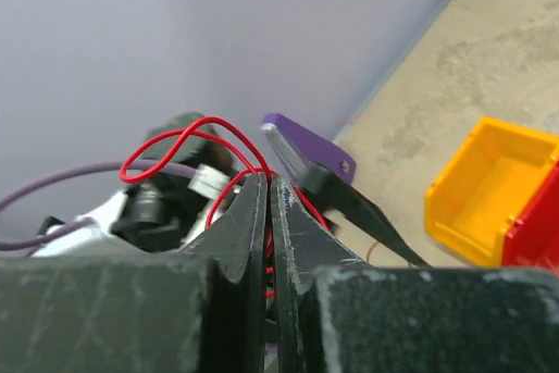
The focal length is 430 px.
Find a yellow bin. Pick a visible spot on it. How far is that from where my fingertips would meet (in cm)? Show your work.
Where the fingertips would meet: at (269, 184), depth ≈ 14.9 cm
Yellow bin: at (502, 163), depth ≈ 61.7 cm
Forward = object depth - fingertip depth = 61.7 - 14.9 = 46.8 cm
Right of the fingertips ≈ 33.4 cm
Down from the fingertips ≈ 2.7 cm
Distance = sqrt(forward^2 + right^2 + down^2) = sqrt(46.8^2 + 33.4^2 + 2.7^2) = 57.6 cm
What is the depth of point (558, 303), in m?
0.031
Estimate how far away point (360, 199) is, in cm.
33.1
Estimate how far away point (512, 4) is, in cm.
79.2
